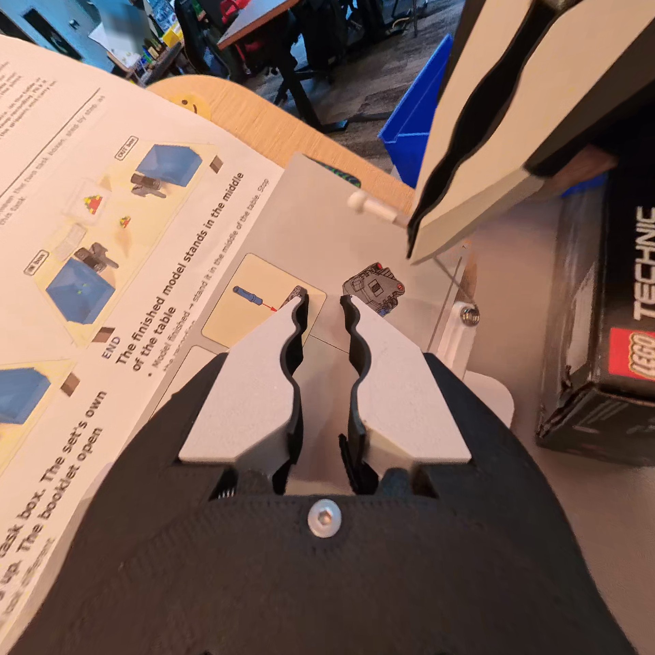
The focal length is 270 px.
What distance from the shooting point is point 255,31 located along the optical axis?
1.764 m

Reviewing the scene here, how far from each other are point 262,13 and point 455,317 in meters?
2.253

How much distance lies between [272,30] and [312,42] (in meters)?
0.892

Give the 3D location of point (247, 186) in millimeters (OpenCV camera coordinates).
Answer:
(-45, -80, 155)

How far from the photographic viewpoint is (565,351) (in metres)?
0.163

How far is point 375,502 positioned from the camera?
51 millimetres

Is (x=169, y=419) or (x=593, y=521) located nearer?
(x=169, y=419)

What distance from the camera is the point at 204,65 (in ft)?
8.097

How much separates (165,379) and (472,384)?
0.292 m

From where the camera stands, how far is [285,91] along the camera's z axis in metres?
2.539

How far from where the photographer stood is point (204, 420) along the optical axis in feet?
0.234

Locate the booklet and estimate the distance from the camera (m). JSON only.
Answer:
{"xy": [319, 219], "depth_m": 0.159}

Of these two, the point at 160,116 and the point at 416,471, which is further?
the point at 160,116

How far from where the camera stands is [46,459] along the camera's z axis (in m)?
0.116

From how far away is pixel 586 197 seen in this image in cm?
18.2

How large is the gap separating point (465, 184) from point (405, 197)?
0.260 feet

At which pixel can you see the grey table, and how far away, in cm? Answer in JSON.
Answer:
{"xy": [584, 531], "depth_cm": 22.1}

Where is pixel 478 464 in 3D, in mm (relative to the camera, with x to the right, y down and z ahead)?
(34, 31, 61)

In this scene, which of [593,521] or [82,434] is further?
[593,521]
